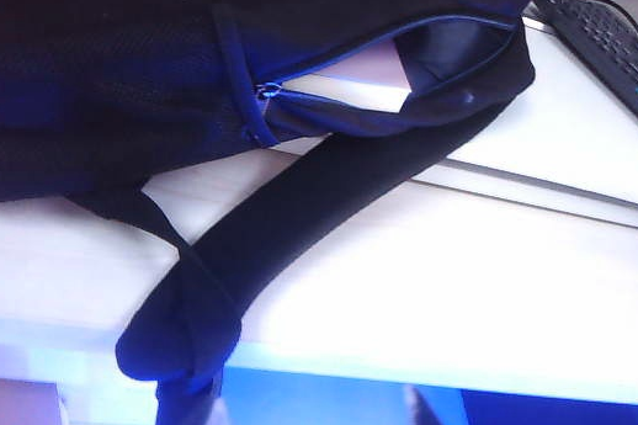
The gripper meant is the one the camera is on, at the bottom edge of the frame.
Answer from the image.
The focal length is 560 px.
The Euclidean distance from the gripper fingertips to the pale pinkish book seen at x=366, y=75 is 27.9 cm.
The sideways correction needed to align the end effector with the strap seen at x=287, y=219 is 4.4 cm to the left.
Projected onto the approach axis, the distance from the fingertips to the strap seen at x=287, y=219 comes to 22.5 cm.
